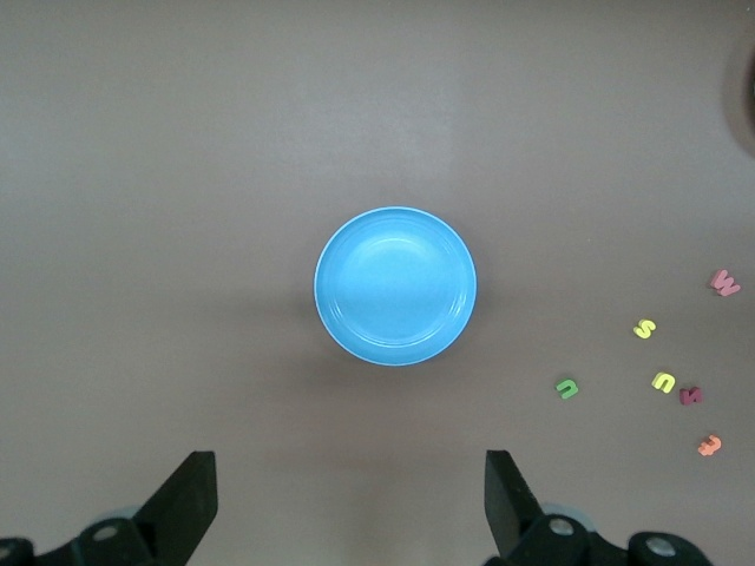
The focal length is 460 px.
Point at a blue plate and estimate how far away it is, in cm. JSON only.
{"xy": [395, 285], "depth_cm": 57.6}
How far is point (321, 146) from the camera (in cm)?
54.9
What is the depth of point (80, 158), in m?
0.546
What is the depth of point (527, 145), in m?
0.553
